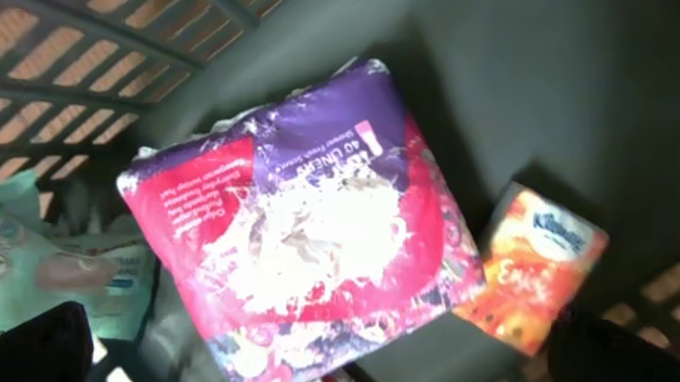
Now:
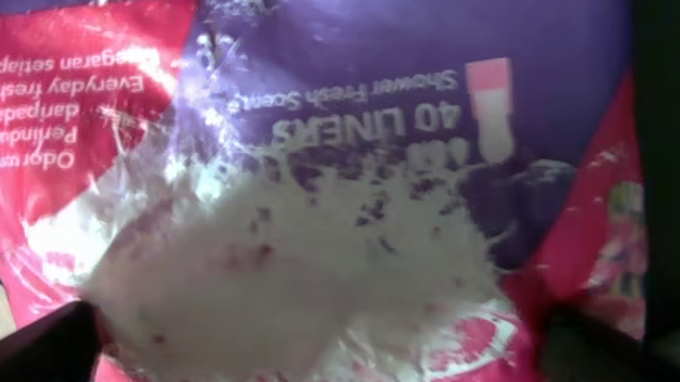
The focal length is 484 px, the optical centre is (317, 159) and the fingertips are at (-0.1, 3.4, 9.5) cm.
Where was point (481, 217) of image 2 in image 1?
[382, 175]
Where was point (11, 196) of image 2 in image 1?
[197, 238]
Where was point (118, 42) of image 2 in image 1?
[225, 161]
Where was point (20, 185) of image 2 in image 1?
[201, 230]
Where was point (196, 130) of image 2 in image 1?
[265, 183]
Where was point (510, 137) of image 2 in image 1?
[378, 144]
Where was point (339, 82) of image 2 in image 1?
[313, 147]
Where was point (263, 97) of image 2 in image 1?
[288, 162]
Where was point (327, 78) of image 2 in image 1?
[308, 146]
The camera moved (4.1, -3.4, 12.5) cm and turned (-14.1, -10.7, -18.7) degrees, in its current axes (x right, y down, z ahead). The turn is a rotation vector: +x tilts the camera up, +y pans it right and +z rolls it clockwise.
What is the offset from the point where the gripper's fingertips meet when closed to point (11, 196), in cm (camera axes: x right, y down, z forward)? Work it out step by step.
In image 1: (197, 238)
Lens distortion: small
With the camera's turn undone = (197, 238) rotated by (14.1, 10.7, 18.7) degrees = (290, 92)
Parallax in x = 290 − 11 = 279 px
Pixels from centre = 290 − 317 = -27 px
Depth = (focal length × move right − pixels from centre × move ahead) ÷ parallax = (484 × 4.1 − (-27) × 12.5) ÷ 279 = (1984.4 − (-337.5)) ÷ 279 = 2321.9 ÷ 279 = 8.3 cm
Right of the camera = (x − centre x) × depth ÷ focal length = (11 − 317) × 8.3 ÷ 484 = -5.2 cm
Down from the camera = (y − centre y) × depth ÷ focal length = (196 − 159) × 8.3 ÷ 484 = 0.6 cm
Offset = (right, down, depth) − fingertips = (-5.2, 0.6, 8.3) − (-0.1, 3.4, 9.5) = (-5.1, -2.8, -1.2) cm
Is that point where the fingertips would close? no
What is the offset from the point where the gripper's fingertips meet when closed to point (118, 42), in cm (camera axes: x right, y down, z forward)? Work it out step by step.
In image 1: (225, 161)
Lens distortion: small
With the camera's turn undone = (225, 161) rotated by (14.1, 10.7, 18.7) degrees = (338, 27)
Parallax in x = 338 − 118 = 220 px
Pixels from centre = 338 − 317 = 21 px
Depth = (focal length × move right − pixels from centre × move ahead) ÷ parallax = (484 × 4.1 − 21 × 12.5) ÷ 220 = (1984.4 − 262.5) ÷ 220 = 1721.9 ÷ 220 = 7.8 cm
Right of the camera = (x − centre x) × depth ÷ focal length = (118 − 317) × 7.8 ÷ 484 = -3.2 cm
Down from the camera = (y − centre y) × depth ÷ focal length = (42 − 159) × 7.8 ÷ 484 = -1.9 cm
Offset = (right, down, depth) − fingertips = (-3.2, -1.9, 7.8) − (-0.1, 3.4, 9.5) = (-3.1, -5.3, -1.7) cm
Is that point where the fingertips would close? no
